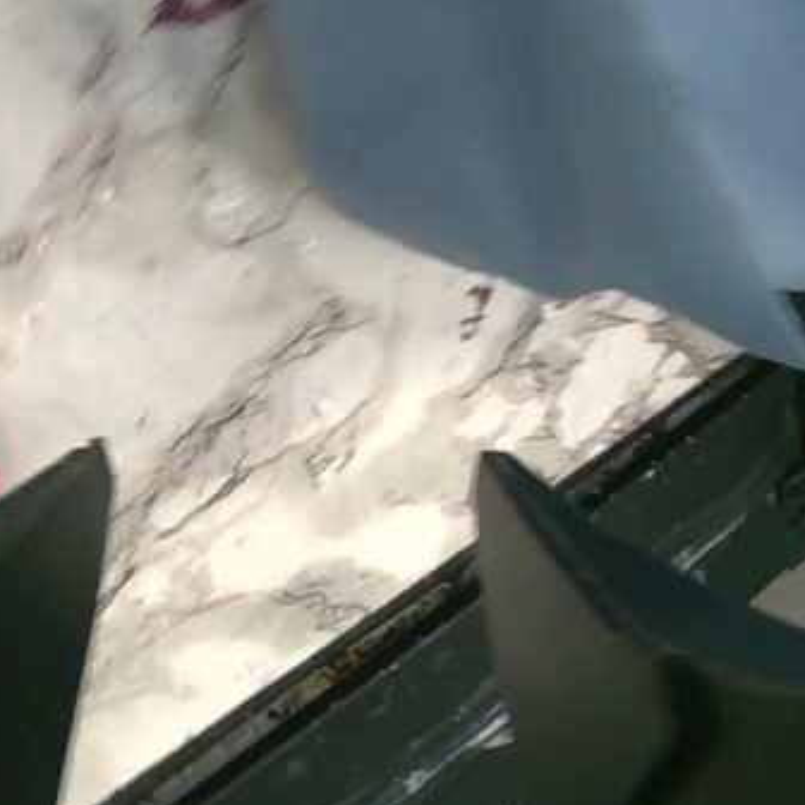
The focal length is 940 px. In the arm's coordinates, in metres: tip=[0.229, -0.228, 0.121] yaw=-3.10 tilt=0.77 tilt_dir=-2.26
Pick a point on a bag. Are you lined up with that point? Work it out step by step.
Bag: pixel (700, 41)
Going straight down, the gripper lands at: (72, 309)
Offset right in the picture ≈ 0.131 m
Offset up in the picture ≈ 0.065 m
Picture right, in the arm's axes = (cos(yaw), sin(yaw)) = (cos(-3.10), sin(-3.10)) = (-0.999, -0.042)
Picture up, in the arm's axes = (-sin(yaw), cos(yaw)) = (0.042, -0.999)
Move = offset right × picture right + offset up × picture up = 0.131 × (-0.999, -0.042) + 0.065 × (0.042, -0.999) = (-0.128, -0.070) m
Goal = tip + move = (0.229, -0.228) + (-0.128, -0.070) = (0.101, -0.298) m
Distance to move = √((-0.128)² + (-0.070)²) = 0.146 m
Lined up (within 0.02 m)? 0.146 ≥ 0.02, so no
